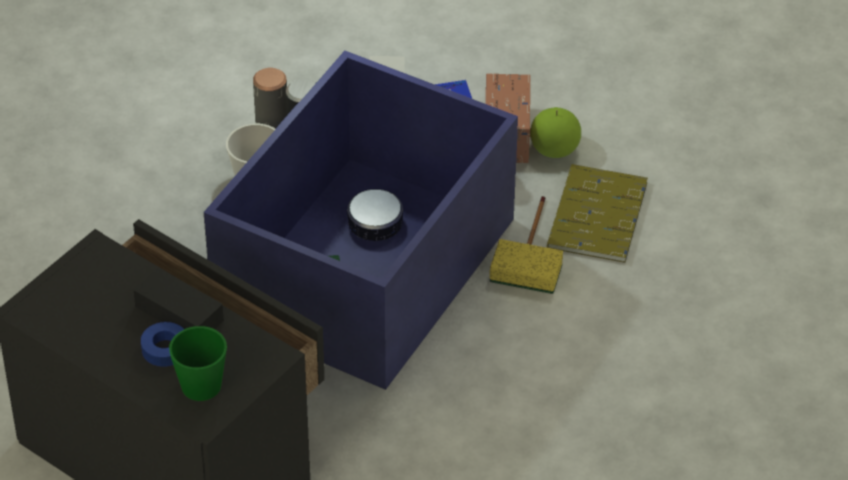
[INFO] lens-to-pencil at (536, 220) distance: 4.0 m
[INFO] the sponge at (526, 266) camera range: 3.9 m
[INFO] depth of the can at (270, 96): 4.0 m
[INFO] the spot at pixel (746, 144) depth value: 4.1 m
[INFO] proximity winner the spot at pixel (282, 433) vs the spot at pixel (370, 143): the spot at pixel (282, 433)
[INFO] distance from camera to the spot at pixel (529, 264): 3.9 m
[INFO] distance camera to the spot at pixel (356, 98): 4.0 m
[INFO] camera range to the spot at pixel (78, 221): 4.0 m
